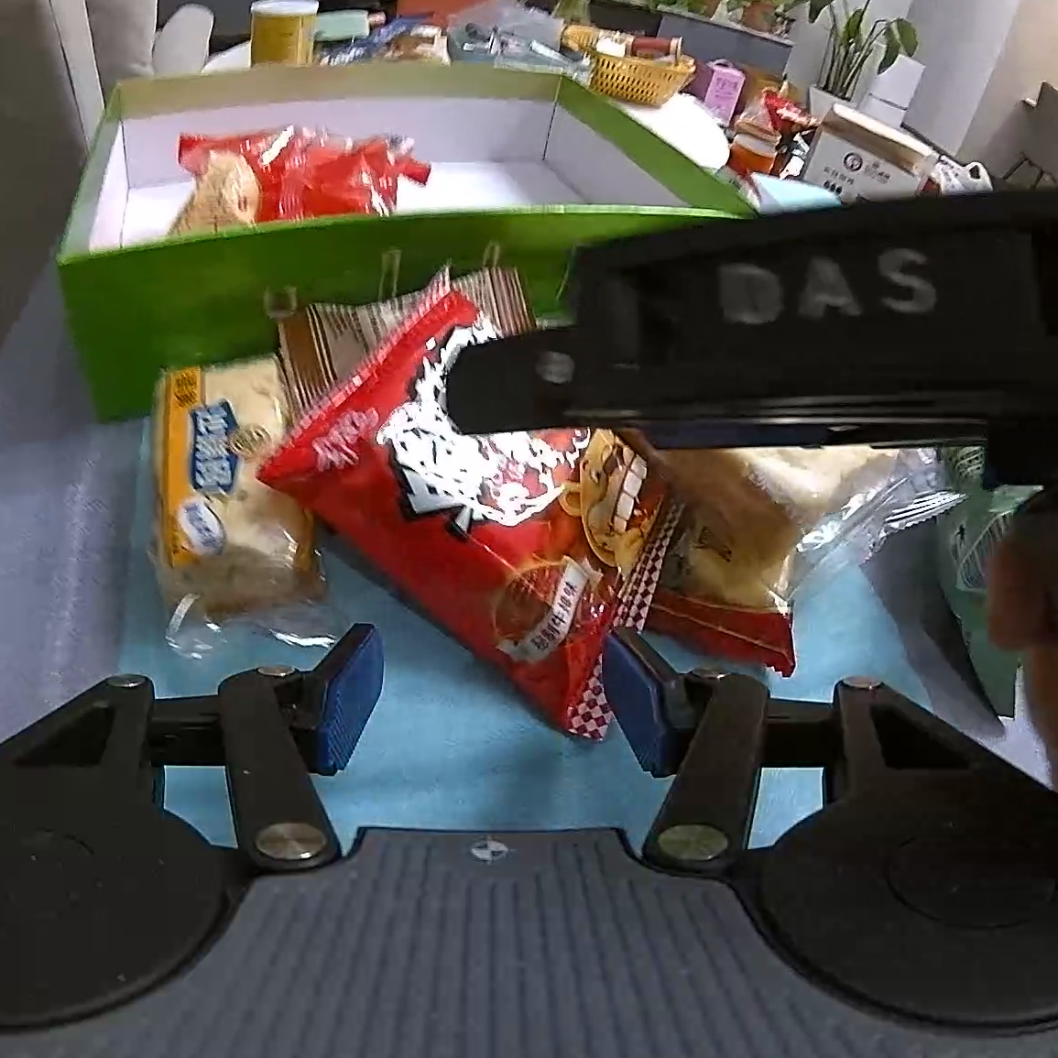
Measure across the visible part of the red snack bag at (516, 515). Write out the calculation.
Actual span ≈ 9.6 cm
Edges: (351, 377), (631, 611)
Span in pixels = √((631 - 351)² + (611 - 377)²) = 365 px
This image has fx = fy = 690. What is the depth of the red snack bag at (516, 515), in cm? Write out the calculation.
Distance = focal length · actual span / span in pixels = 690 · 9.6 / 365 = 18.1 cm
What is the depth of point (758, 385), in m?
0.062
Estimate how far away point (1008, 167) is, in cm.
313.5
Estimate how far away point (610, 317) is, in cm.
7.1
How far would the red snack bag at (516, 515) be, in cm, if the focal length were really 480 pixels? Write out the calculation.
Distance = focal length · actual span / span in pixels = 480 · 9.6 / 365 = 12.6 cm
